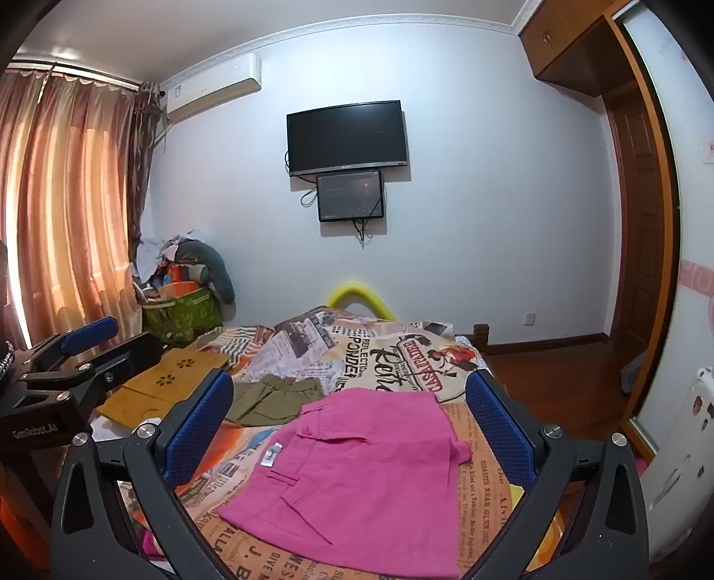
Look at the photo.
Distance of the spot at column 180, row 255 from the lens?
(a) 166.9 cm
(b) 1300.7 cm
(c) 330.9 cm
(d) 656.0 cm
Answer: (a)
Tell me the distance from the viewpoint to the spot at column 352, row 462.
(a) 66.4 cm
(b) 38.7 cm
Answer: (b)
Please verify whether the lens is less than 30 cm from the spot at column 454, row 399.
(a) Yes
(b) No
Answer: (b)
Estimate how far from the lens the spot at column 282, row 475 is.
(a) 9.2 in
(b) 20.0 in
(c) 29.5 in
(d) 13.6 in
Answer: (d)
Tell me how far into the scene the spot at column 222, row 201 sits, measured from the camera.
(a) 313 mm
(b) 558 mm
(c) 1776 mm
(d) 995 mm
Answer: (c)
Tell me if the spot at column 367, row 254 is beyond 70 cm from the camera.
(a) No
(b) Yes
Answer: (b)
